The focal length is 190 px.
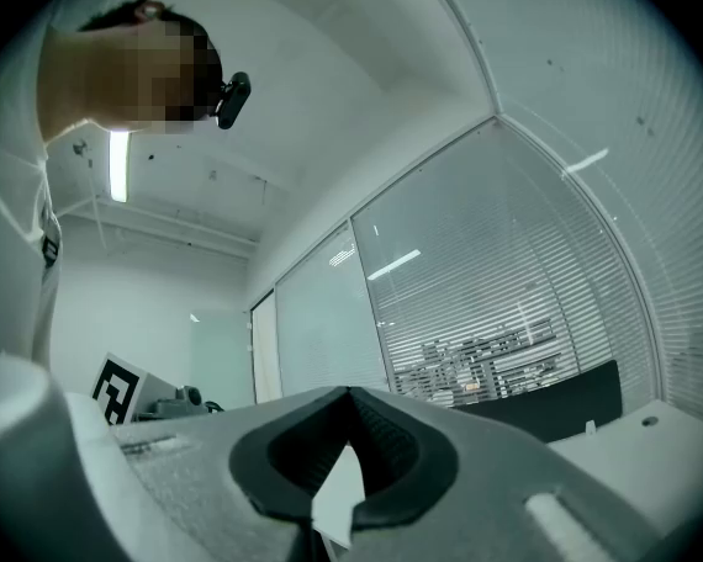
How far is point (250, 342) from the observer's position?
2364mm

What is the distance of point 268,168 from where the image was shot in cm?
198.2

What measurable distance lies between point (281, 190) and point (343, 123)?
1153mm

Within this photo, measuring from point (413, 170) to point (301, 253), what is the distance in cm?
119.4

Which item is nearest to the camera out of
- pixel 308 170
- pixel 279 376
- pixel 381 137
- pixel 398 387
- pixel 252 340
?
pixel 398 387

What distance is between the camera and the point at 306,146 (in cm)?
190.0

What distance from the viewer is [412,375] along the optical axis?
33.74 inches

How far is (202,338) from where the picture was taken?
196.2 centimetres

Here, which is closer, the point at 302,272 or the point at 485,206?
the point at 485,206

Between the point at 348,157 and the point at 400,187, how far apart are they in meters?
0.81

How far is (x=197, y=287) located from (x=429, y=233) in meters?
2.89

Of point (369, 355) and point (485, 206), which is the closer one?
point (485, 206)

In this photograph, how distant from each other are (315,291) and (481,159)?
1.48m

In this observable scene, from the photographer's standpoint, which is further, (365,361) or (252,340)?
(252,340)

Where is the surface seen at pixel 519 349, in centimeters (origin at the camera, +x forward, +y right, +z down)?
(56.4, 68.0, 26.5)

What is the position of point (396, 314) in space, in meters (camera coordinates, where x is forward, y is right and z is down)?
(1.005, 0.252, 0.188)

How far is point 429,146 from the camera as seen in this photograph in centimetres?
104.1

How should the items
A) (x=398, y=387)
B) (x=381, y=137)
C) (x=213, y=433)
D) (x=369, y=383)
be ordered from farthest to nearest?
1. (x=381, y=137)
2. (x=369, y=383)
3. (x=398, y=387)
4. (x=213, y=433)

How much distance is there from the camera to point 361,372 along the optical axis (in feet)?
3.46

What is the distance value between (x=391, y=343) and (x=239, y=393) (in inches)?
87.60

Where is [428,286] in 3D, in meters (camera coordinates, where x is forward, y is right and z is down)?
(0.913, 0.396, 0.026)

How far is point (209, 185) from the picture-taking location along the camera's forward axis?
6.266 ft

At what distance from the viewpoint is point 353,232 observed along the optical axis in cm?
135.1
